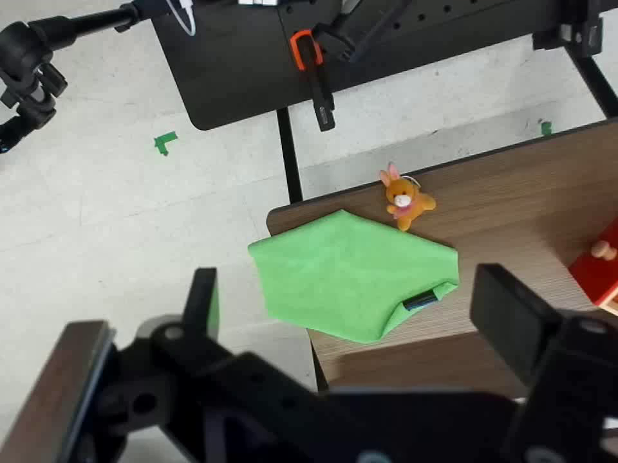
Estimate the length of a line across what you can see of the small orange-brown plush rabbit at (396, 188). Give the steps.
Physical size ≈ 8.2 cm
Endpoints: (382, 170), (418, 216)
Size in the image = √((418 − 382)² + (216 − 170)²) = 58 px
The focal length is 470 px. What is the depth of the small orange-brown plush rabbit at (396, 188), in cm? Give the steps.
Distance from the camera = focal length × physical size ÷ size in the image = 470 × 8.2 ÷ 58 = 66.4 cm
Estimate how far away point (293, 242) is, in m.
0.719
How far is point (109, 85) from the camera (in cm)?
140.1
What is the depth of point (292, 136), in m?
1.268
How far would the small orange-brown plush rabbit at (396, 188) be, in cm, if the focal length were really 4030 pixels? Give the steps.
Distance from the camera = focal length × physical size ÷ size in the image = 4030 × 8.2 ÷ 58 = 569.8 cm
